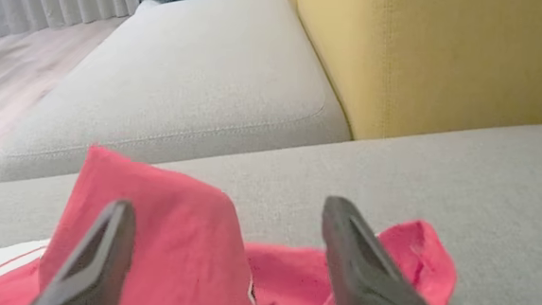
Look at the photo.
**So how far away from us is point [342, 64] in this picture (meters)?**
0.751 meters

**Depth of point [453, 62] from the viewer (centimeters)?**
57.3 centimeters

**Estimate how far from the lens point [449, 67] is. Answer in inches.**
22.6 inches

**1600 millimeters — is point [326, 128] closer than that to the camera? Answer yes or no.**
yes

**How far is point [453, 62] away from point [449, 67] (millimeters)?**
6 millimeters

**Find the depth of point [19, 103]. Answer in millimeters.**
2018 millimeters

